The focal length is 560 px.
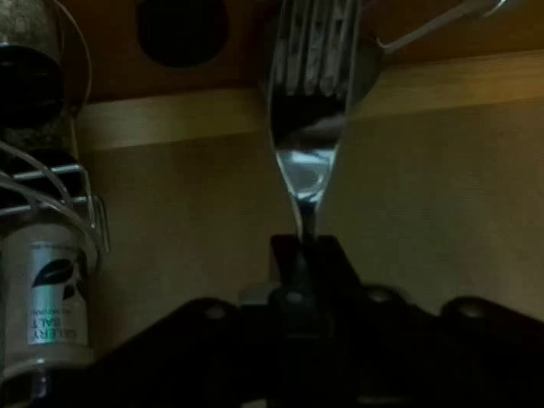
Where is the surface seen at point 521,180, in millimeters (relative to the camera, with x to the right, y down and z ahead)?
(180, -17, 437)

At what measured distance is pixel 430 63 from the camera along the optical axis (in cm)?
48.3

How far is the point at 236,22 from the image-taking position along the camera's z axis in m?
0.395

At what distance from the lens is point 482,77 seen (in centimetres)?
48.4

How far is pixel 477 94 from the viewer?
18.85 inches

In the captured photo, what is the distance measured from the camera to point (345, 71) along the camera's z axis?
159 mm

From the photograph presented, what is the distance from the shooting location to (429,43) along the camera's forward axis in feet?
1.521

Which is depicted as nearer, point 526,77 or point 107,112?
point 107,112

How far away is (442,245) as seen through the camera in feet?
1.315

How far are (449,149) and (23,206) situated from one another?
31.4cm

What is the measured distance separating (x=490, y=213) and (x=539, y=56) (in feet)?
0.547

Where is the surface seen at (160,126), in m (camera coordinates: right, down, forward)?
(-0.086, -0.060, 0.427)

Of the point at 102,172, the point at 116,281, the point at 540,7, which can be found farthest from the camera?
the point at 540,7

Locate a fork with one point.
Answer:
(307, 127)

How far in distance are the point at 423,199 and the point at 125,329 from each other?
0.228 m

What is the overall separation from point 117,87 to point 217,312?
34.6cm

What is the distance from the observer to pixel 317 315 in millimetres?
123

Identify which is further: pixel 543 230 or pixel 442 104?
pixel 442 104
